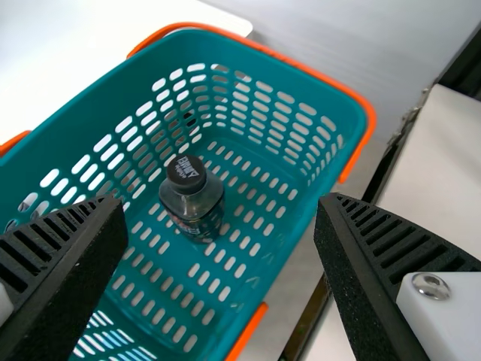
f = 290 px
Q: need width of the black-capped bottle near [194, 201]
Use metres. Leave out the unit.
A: 0.070
